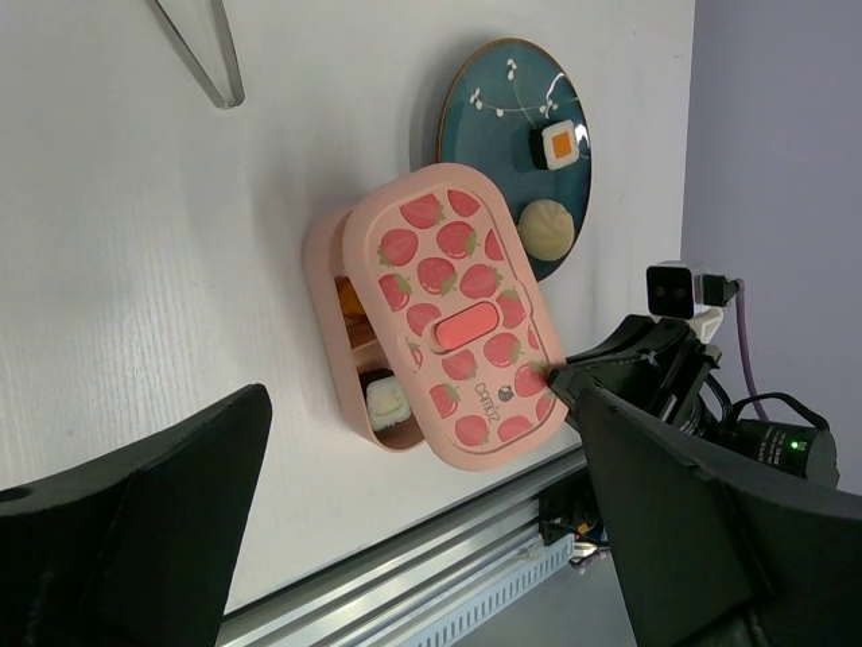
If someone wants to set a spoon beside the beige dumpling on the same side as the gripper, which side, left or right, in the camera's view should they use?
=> left
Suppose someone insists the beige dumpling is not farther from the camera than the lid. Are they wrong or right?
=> wrong
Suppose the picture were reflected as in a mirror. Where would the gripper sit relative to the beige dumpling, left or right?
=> right
